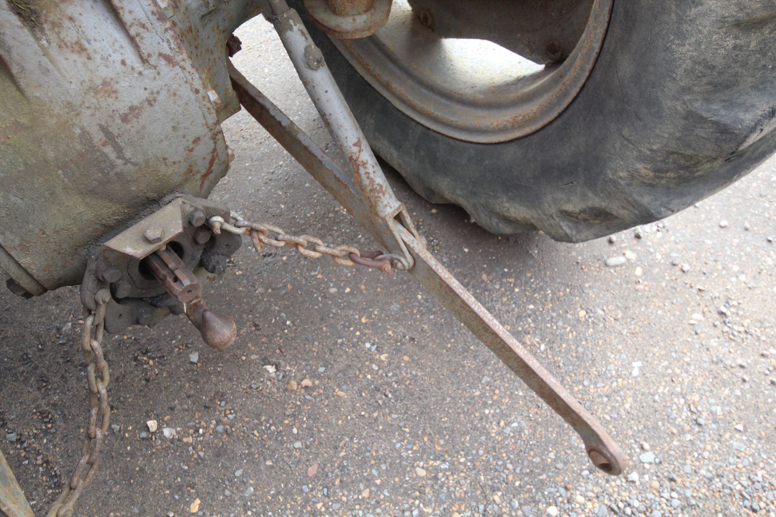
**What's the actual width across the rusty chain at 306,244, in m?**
0.03 m

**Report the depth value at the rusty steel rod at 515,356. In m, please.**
1.40 m

